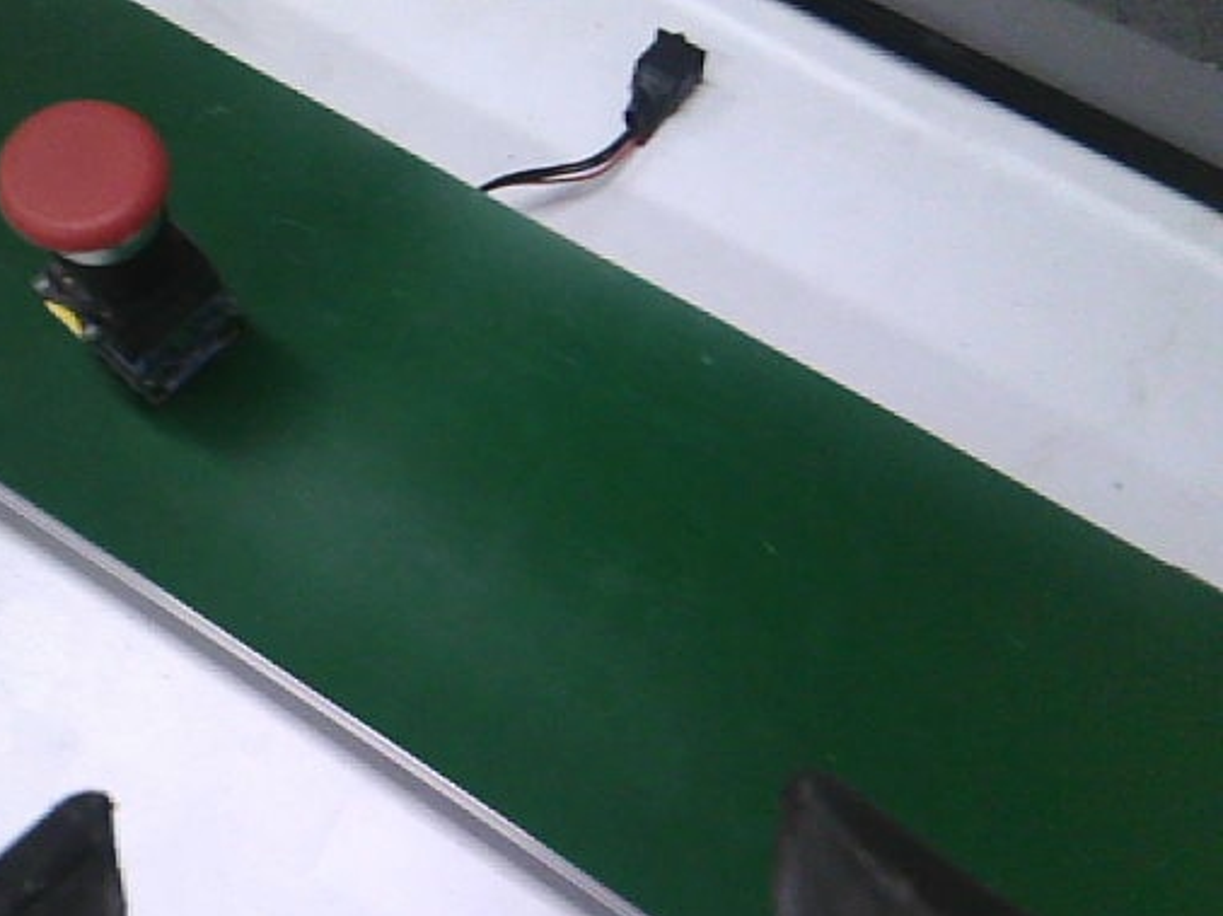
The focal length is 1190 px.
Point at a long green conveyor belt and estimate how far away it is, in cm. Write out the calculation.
Location: (619, 564)
Edges: (345, 704), (589, 256)
Size in the image = √((589 - 345)² + (704 - 256)²) = 510 px
Physical size ≈ 14.2 cm
Depth = focal length × physical size / size in the image = 1190 × 14.2 / 510 = 33.1 cm
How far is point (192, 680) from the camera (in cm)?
37.0
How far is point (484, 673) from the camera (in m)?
0.295
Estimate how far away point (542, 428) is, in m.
0.316
